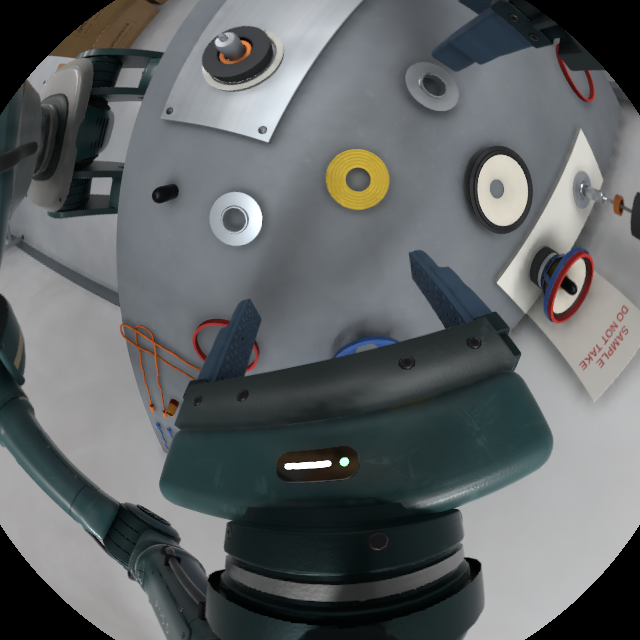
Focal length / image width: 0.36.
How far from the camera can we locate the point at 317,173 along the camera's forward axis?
17.9 centimetres

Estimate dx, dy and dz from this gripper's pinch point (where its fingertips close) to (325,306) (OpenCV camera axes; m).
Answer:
(0.000, 0.006, 0.116)

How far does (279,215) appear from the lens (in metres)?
0.203

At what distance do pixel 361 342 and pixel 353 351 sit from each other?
62mm

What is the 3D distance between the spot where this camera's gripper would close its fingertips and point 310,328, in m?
0.141

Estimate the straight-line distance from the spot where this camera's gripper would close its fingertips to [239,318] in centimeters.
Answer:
6.2

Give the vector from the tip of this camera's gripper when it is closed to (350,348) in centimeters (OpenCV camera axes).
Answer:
(2.8, 5.5, 11.0)

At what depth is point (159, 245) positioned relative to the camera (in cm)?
21.4

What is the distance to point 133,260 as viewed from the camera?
22.1 centimetres

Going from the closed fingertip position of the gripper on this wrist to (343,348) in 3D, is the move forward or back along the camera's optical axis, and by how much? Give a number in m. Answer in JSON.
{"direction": "forward", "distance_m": 0.108}

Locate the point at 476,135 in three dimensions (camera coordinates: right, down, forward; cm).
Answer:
(15.8, -18.7, 13.8)

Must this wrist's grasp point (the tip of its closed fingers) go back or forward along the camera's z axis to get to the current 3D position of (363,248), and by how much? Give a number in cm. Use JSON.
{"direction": "forward", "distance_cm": 7.3}

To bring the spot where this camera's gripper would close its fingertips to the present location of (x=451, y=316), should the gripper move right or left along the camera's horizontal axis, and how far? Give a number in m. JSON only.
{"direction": "right", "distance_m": 0.052}

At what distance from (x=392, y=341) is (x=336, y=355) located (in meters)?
0.067

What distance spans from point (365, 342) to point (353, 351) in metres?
0.056

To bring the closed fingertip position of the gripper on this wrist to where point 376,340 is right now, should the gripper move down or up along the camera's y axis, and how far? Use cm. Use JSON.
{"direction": "down", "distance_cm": 4.5}

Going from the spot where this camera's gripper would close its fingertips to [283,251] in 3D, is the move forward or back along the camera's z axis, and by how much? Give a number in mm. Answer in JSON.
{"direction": "forward", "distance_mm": 75}

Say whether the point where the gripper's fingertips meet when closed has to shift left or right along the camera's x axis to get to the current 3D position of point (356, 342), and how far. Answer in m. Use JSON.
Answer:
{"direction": "right", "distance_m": 0.034}

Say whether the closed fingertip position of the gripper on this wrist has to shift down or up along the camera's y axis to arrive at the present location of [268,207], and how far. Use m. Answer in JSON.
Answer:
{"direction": "up", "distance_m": 0.086}

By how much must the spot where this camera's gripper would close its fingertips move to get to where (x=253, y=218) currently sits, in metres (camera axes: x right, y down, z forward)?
(-0.069, -0.074, 0.045)
